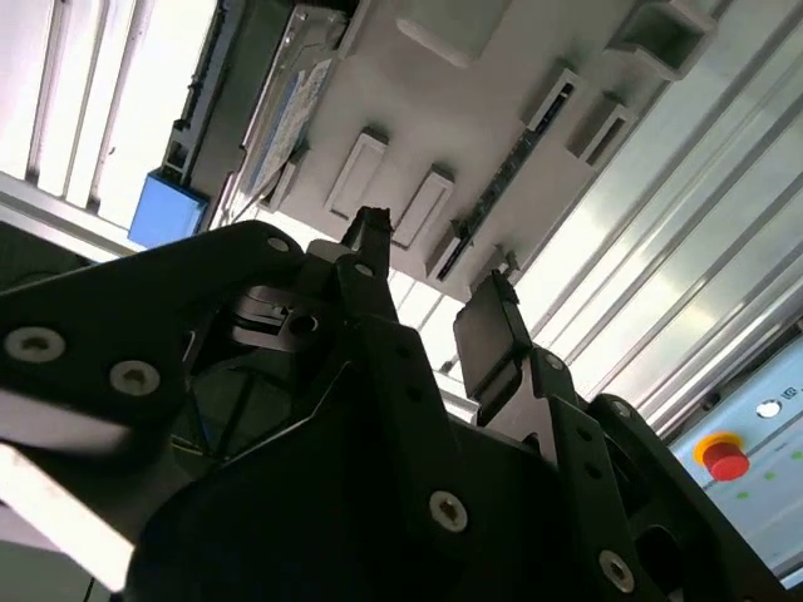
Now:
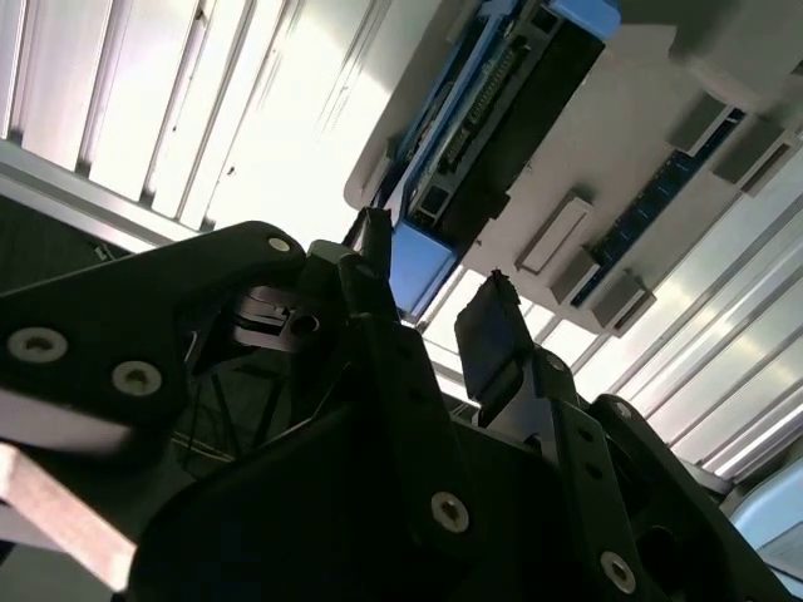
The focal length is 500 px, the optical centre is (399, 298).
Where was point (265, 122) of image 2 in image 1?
[136, 102]
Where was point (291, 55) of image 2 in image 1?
[153, 38]
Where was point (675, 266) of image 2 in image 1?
[551, 238]
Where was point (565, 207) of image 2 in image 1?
[424, 183]
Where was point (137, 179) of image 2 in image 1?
[21, 159]
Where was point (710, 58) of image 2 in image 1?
[412, 18]
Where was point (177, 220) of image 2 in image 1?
[63, 198]
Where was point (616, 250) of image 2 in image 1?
[475, 223]
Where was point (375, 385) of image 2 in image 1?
on the gripper
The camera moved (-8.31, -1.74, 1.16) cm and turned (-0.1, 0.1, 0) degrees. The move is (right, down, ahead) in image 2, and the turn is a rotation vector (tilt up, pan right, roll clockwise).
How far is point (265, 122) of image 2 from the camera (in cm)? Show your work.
Same point in image 1: (136, 102)
Lens distortion: small
Without the rotation = (136, 102) rotated by (0.1, -0.1, 0) degrees = (135, 101)
Shift in x = 135 − 265 = -130 px
Pixels from centre = 135 − 399 = -264 px
Depth = (focal length × move right − pixels from centre × move ahead) ÷ shift = (500 × (-8.31) − (-264) × 1.16) ÷ (-130) = (-4155 − (-306.24)) ÷ (-130) = -3848.76 ÷ (-130) = 29.6 cm
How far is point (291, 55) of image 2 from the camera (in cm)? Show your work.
Same point in image 1: (153, 38)
Lens distortion: small
Without the rotation = (153, 38) rotated by (0.1, -0.1, 0) degrees = (152, 37)
Shift in x = 152 − 291 = -139 px
Pixels from centre = 152 − 399 = -247 px
Depth = (focal length × move right − pixels from centre × move ahead) ÷ shift = (500 × (-8.31) − (-247) × 1.16) ÷ (-139) = (-4155 − (-286.52)) ÷ (-139) = -3868.48 ÷ (-139) = 27.8 cm
